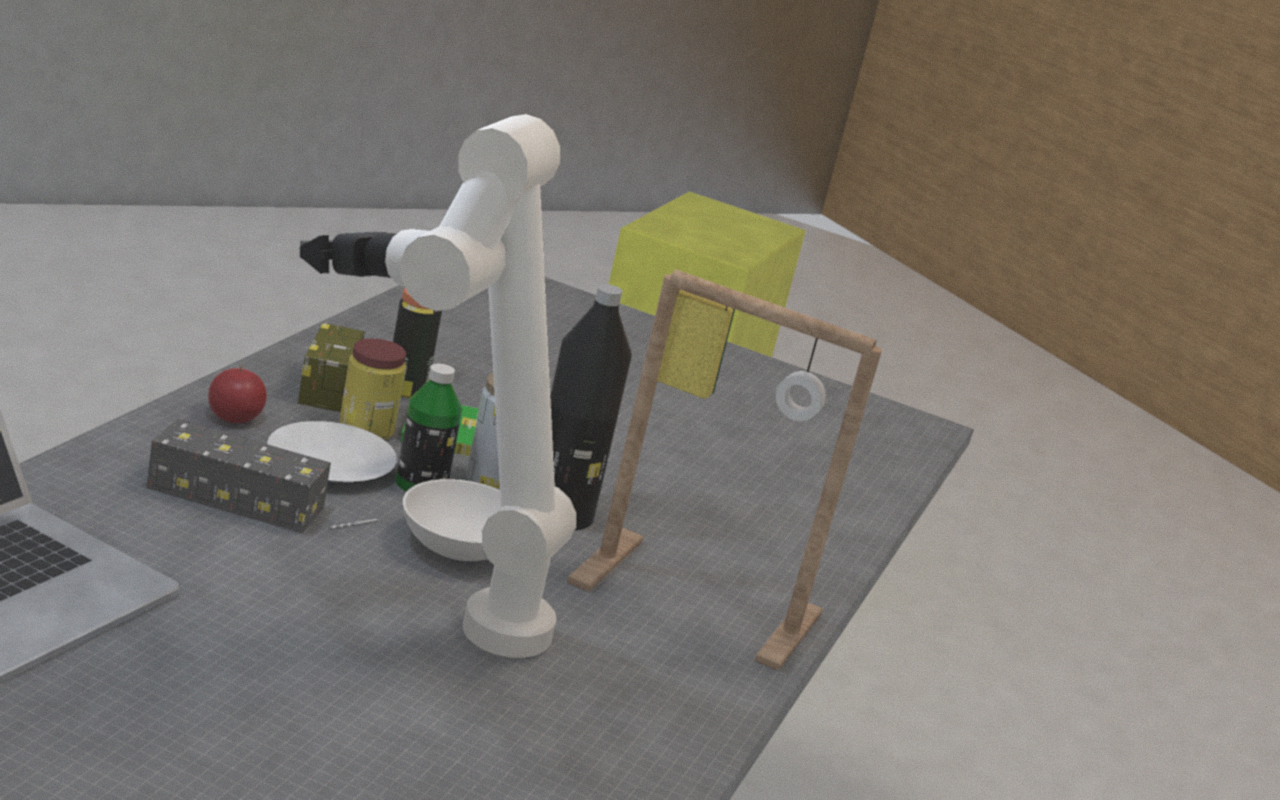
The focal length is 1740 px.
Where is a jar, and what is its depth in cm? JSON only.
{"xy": [374, 386], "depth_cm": 224.6}
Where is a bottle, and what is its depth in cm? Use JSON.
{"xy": [588, 401], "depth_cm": 210.7}
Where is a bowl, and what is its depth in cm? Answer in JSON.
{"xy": [451, 516], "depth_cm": 212.3}
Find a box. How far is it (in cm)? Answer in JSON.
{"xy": [327, 367], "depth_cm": 232.0}
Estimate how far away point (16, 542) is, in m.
1.861
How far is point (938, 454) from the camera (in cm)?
266.0
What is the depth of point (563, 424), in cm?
212.6
